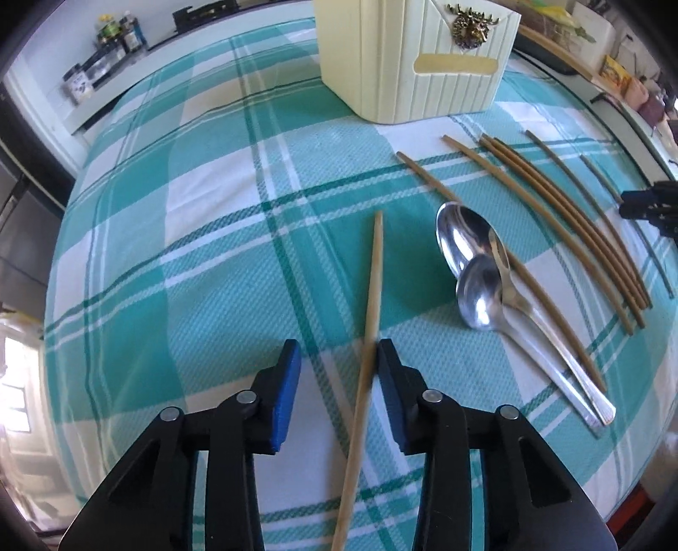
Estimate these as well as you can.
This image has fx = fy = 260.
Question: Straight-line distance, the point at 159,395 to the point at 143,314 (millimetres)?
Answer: 54

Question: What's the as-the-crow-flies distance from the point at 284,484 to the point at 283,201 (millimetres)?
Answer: 164

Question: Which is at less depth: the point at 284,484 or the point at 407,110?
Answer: point at 284,484

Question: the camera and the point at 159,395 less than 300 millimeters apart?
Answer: yes

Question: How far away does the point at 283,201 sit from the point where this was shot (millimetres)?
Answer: 160

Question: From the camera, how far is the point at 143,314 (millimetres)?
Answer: 136

